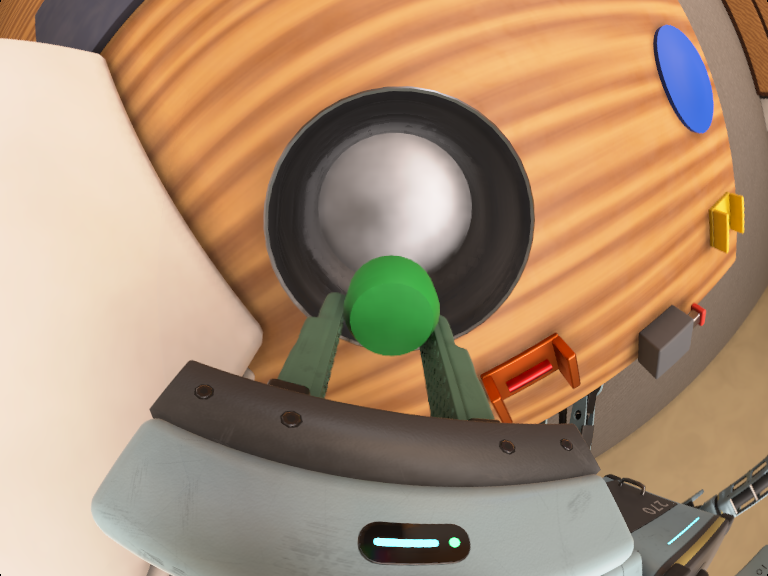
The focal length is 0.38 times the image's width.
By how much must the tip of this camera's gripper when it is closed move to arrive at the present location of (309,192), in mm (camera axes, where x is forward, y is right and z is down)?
(56, -58, -90)

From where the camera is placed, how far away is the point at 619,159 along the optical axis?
0.224 meters

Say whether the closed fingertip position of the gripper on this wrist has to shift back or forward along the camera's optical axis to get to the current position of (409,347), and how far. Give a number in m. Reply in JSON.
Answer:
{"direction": "back", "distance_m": 0.024}

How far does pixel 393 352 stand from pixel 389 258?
4.3 cm

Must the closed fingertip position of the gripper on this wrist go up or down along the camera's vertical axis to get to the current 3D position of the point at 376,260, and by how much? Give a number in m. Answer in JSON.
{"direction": "up", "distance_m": 0.030}

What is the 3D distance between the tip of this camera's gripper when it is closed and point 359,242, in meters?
0.127

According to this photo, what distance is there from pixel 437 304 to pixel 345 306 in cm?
4.1

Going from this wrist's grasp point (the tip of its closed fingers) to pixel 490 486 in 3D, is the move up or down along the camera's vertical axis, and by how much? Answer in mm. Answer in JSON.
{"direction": "down", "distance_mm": 25}

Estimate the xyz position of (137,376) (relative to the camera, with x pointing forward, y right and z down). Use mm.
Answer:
(130, -156, 56)

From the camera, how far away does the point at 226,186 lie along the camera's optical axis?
240 millimetres

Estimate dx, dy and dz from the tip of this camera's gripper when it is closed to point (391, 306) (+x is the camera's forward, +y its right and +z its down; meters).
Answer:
(-0.032, 0.003, -0.009)

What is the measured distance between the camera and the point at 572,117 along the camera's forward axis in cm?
21.2

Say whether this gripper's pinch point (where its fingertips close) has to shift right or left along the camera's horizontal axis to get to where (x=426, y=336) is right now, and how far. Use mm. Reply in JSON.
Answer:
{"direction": "right", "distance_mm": 18}

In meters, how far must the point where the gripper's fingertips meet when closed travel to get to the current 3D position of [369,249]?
0.125

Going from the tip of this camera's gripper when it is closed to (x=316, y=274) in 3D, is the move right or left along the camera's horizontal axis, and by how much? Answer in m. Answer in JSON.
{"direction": "left", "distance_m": 0.051}

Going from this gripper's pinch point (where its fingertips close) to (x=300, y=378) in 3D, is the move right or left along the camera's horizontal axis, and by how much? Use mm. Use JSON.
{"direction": "left", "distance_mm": 26}

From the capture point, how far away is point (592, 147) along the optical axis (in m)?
0.222

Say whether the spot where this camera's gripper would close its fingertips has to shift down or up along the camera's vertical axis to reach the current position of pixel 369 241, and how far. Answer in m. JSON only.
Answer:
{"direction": "up", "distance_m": 0.060}

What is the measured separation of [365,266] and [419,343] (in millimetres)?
43

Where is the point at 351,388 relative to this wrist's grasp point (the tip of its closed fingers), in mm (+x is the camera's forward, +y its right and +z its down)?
(182, -40, 105)
